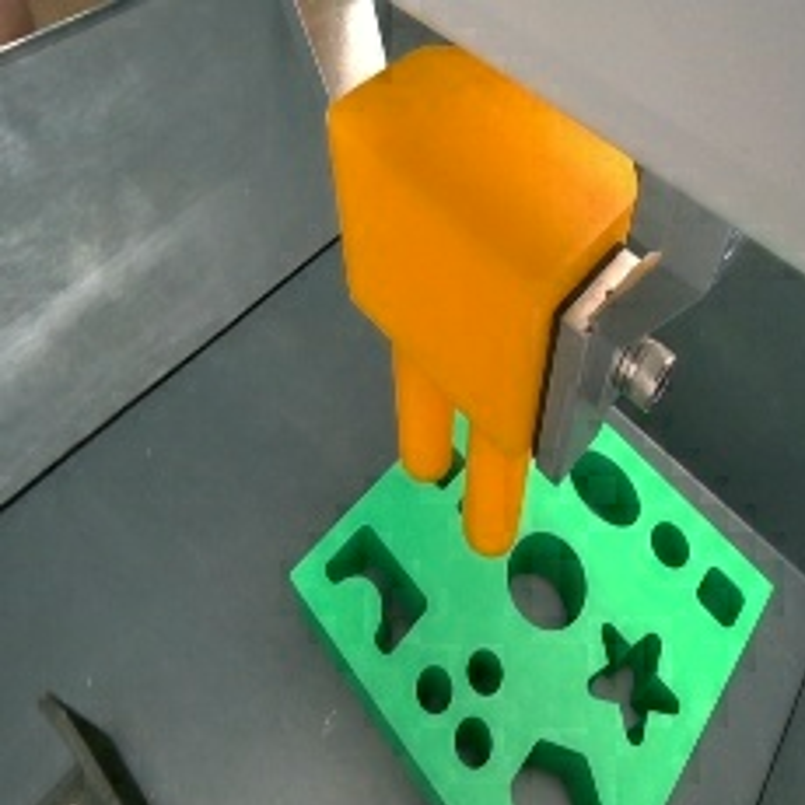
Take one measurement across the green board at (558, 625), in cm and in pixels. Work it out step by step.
Actual span ~ 23.3 cm
Opposite edges: (414, 770), (684, 500)
Span in the image = sqrt((684 - 414)**2 + (770 - 500)**2) = 382 px
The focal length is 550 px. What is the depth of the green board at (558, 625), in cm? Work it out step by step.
Depth = focal length * actual span / span in the image = 550 * 23.3 / 382 = 33.5 cm
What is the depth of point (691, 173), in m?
0.067
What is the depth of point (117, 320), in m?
0.446
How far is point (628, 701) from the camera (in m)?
0.373
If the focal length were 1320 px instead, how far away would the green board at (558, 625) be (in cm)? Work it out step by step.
Depth = focal length * actual span / span in the image = 1320 * 23.3 / 382 = 80.5 cm
